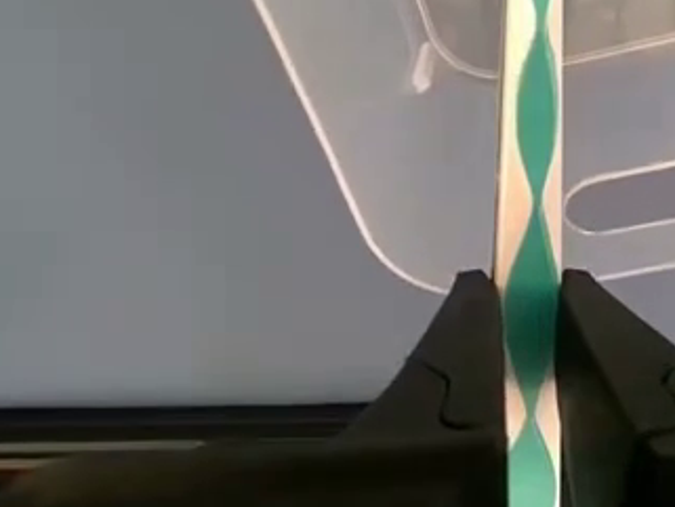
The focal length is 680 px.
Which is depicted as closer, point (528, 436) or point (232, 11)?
point (528, 436)

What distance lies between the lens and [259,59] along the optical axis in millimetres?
215

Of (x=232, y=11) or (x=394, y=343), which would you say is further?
(x=394, y=343)

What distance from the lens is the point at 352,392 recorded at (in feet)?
1.041

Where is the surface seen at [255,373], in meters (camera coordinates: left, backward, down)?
(0.035, -0.320, 0.053)

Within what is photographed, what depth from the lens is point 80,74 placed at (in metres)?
0.232

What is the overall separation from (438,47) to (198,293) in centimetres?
14.7

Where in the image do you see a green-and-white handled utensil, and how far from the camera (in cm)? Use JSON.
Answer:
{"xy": [535, 144], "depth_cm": 9.5}

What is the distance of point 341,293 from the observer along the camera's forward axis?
0.910ft

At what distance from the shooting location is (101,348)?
326mm

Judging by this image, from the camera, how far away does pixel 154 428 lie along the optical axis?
13.54 inches

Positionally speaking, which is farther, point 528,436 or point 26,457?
point 26,457

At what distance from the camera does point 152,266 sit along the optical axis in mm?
286

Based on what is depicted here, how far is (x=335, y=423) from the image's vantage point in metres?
0.323

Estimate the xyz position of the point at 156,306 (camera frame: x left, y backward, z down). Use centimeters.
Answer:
(7.2, -30.1, 2.1)

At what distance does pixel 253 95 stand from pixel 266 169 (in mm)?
29

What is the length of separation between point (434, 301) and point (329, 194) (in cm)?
6.4
